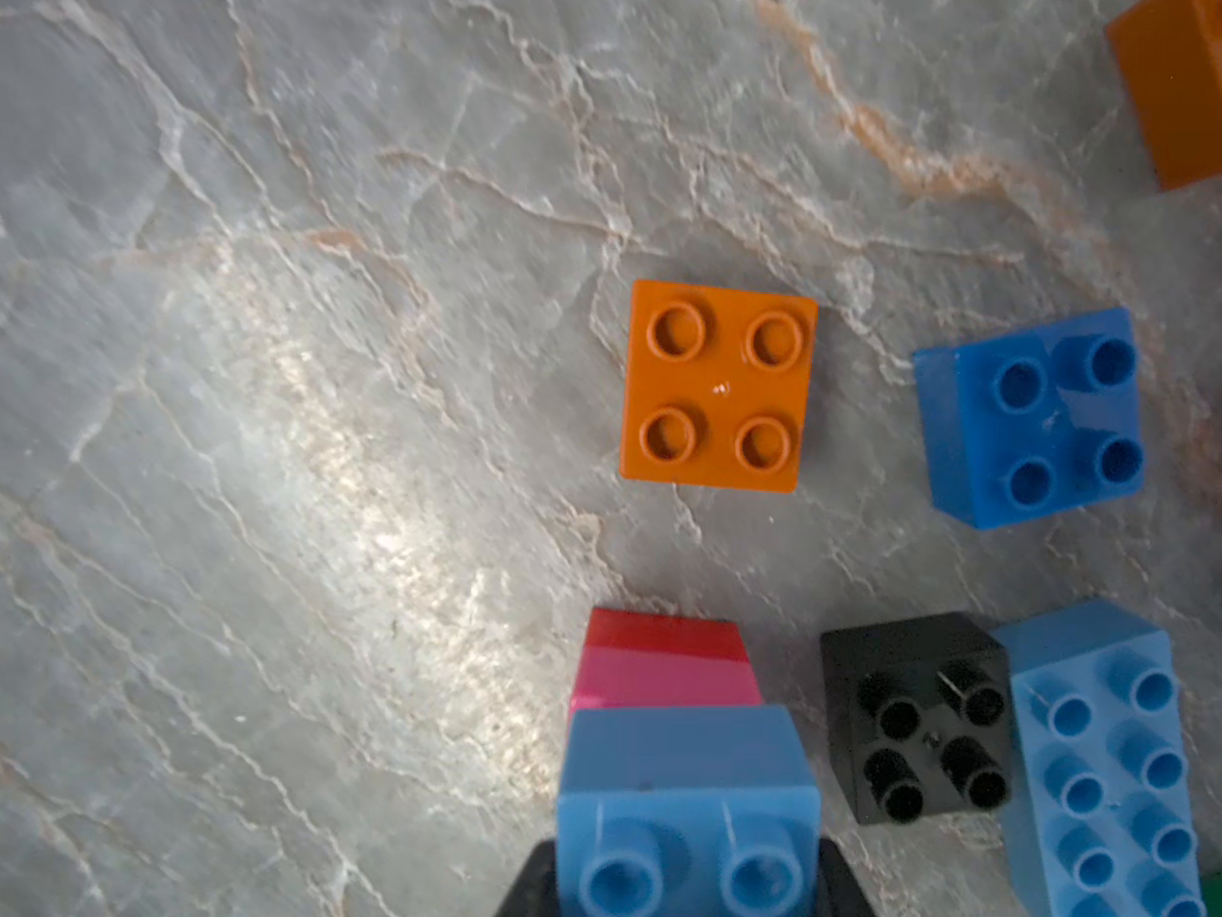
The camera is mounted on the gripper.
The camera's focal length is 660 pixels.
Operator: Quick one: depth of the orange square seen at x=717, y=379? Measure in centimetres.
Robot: Approximately 11.1 cm.
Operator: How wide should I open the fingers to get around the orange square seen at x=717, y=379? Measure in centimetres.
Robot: Approximately 3.1 cm.
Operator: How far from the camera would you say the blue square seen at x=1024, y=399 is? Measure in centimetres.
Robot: Approximately 11.3 cm.
